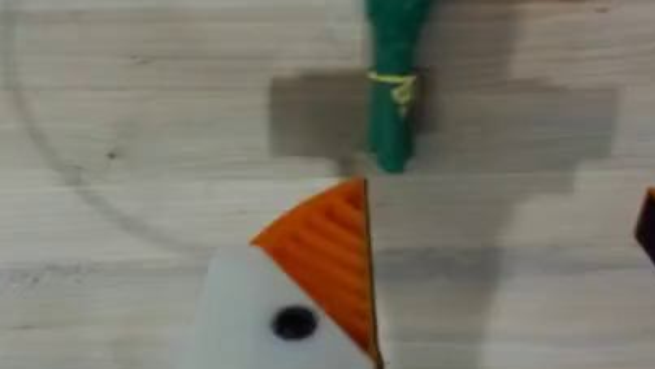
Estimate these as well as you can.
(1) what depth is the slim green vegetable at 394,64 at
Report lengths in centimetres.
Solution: 28.5 cm.
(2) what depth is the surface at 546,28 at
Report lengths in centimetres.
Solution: 29.7 cm.
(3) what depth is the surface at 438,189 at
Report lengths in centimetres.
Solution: 32.8 cm.
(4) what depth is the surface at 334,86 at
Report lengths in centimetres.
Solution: 31.0 cm.
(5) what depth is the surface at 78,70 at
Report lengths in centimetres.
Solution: 31.0 cm.
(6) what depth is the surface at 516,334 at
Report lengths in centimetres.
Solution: 36.2 cm.
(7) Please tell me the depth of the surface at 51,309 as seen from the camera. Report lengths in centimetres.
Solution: 36.1 cm.
